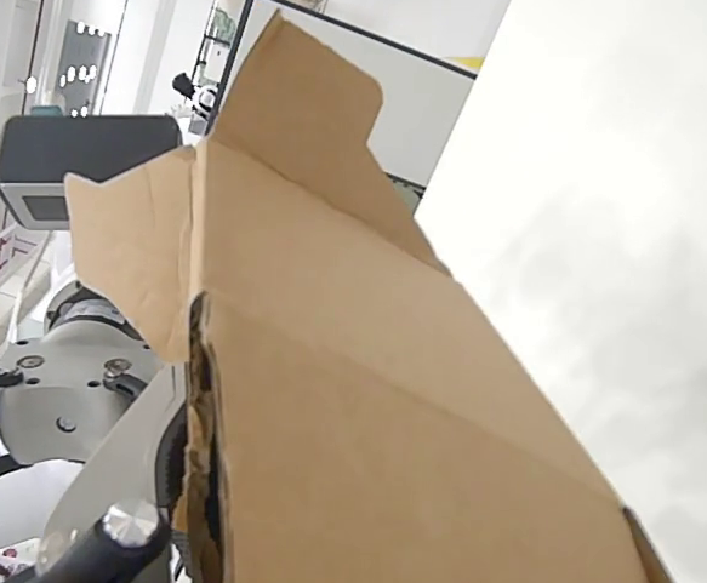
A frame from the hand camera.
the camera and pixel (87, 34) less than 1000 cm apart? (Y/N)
Y
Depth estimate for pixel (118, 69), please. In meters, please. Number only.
5.927
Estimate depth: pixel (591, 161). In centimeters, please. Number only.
40.0
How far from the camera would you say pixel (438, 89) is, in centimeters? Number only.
151.6
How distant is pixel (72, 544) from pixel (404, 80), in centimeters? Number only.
156.7
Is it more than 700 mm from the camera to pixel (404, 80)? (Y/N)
Y
